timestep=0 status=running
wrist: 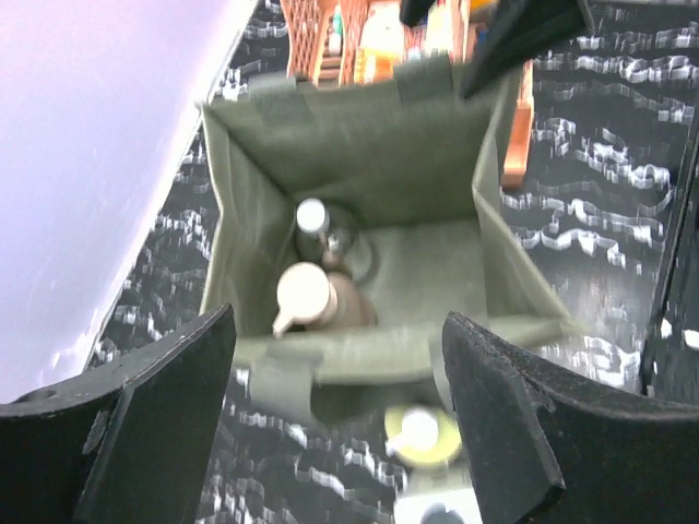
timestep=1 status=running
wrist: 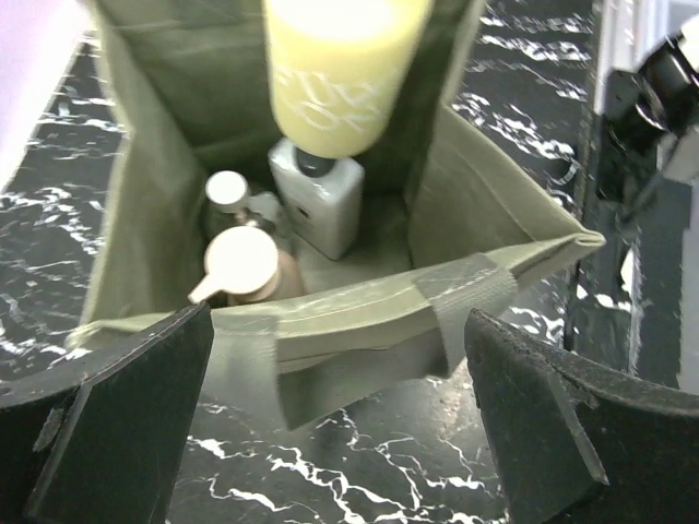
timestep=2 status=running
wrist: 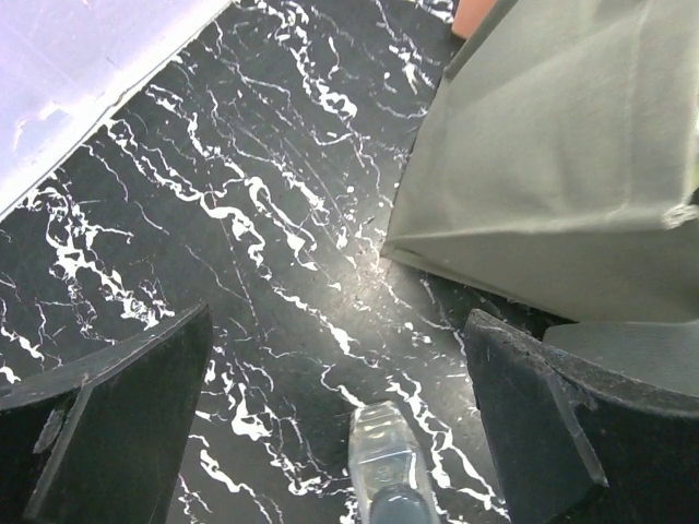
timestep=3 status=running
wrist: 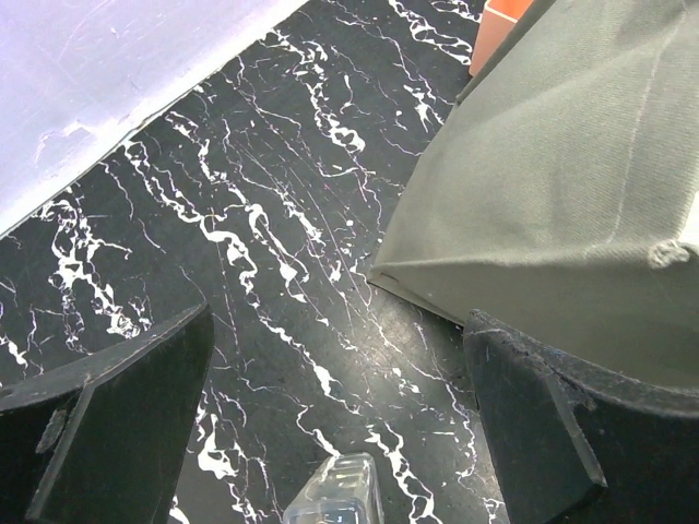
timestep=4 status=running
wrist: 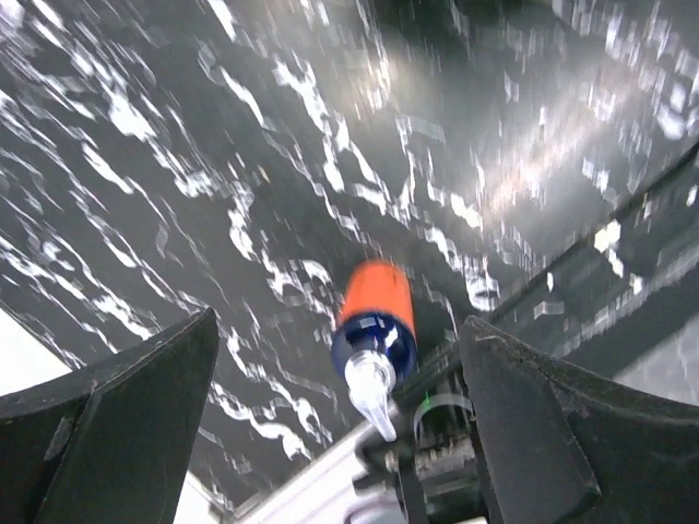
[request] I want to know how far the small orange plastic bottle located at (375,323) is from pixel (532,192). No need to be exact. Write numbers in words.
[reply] nineteen centimetres
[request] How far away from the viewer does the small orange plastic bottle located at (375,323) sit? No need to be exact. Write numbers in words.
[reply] twenty-seven centimetres
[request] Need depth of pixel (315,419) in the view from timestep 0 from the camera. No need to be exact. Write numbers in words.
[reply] twenty-eight centimetres
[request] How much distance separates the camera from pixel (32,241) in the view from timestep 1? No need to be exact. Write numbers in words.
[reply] fifty-one centimetres
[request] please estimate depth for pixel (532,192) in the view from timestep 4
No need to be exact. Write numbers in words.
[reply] thirty-six centimetres
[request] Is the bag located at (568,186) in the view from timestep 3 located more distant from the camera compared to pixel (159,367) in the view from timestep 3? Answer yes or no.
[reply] yes
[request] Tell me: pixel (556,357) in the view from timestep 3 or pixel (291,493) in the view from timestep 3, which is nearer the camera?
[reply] pixel (556,357) in the view from timestep 3
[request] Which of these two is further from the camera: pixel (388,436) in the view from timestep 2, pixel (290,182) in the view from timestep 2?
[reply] pixel (290,182) in the view from timestep 2
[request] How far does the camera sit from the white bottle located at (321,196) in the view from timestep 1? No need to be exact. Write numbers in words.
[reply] thirty-five centimetres
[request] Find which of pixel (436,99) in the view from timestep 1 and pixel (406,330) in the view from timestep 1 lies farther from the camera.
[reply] pixel (436,99) in the view from timestep 1
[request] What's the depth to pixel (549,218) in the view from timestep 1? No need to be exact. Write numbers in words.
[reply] twenty-one centimetres
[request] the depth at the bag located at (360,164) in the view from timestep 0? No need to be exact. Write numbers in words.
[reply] forty-two centimetres
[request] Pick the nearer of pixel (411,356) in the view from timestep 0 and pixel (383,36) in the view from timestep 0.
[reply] pixel (411,356) in the view from timestep 0
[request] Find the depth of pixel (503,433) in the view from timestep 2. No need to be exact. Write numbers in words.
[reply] eleven centimetres
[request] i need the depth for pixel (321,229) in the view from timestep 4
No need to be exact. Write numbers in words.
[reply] thirty-nine centimetres
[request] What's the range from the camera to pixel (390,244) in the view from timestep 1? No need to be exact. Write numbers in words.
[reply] fifty centimetres
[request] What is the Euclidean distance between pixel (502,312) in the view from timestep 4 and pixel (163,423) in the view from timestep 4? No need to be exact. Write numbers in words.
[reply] thirty-five centimetres
